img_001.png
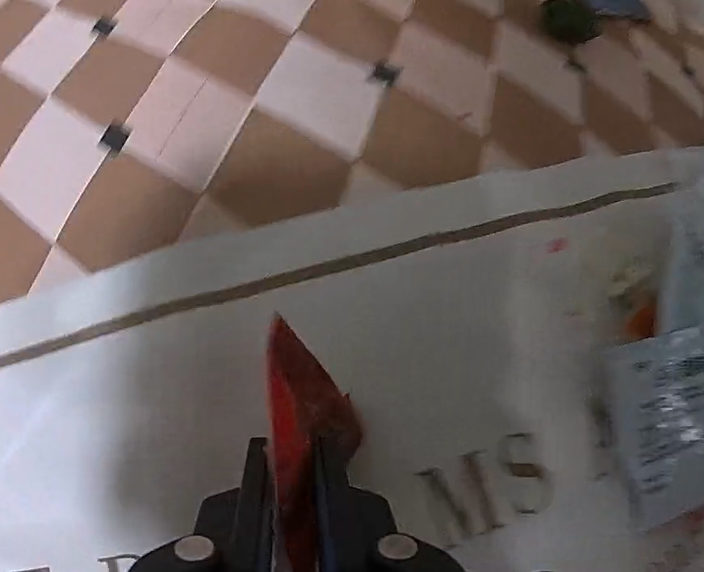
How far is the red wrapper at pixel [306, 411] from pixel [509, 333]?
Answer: 3.2 inches.
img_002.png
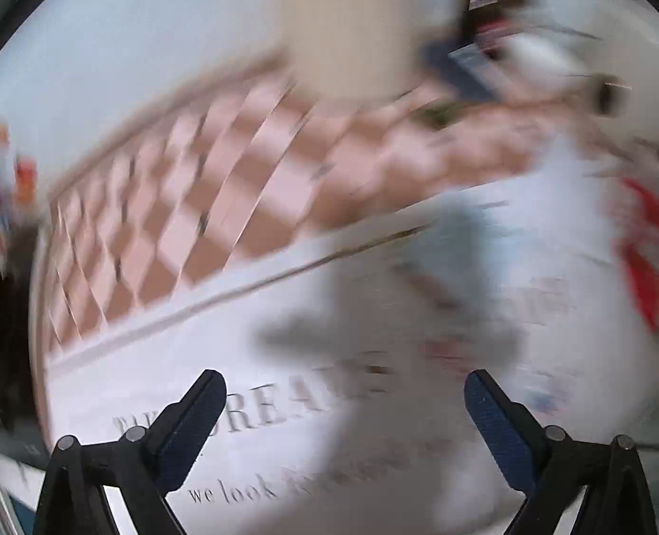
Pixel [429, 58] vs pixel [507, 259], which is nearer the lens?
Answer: Pixel [507, 259].
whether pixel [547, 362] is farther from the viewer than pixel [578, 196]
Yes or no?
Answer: No.
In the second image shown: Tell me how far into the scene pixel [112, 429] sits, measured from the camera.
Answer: 6.9 inches.
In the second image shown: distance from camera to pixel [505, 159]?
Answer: 8.0 inches.
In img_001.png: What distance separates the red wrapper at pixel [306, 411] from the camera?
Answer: 4.6 inches.
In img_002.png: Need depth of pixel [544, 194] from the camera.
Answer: 7.0 inches.
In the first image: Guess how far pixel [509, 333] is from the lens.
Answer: 6.4 inches.
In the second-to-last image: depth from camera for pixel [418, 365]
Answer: 6.1 inches.
